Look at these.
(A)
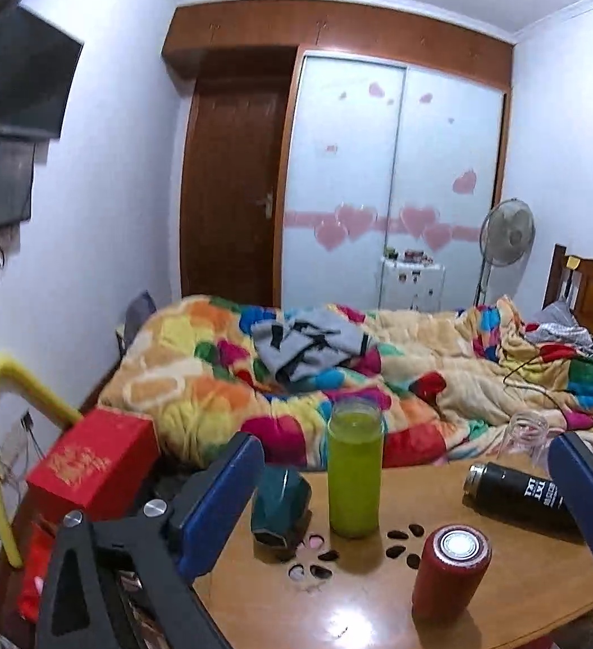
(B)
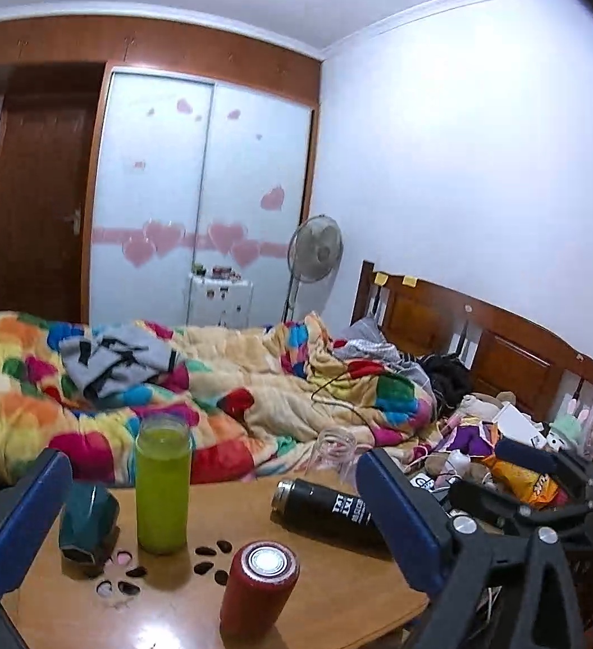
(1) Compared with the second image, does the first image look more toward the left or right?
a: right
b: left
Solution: b: left
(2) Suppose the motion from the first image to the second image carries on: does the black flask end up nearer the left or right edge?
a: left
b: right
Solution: a: left
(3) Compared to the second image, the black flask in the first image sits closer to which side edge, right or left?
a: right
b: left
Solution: a: right
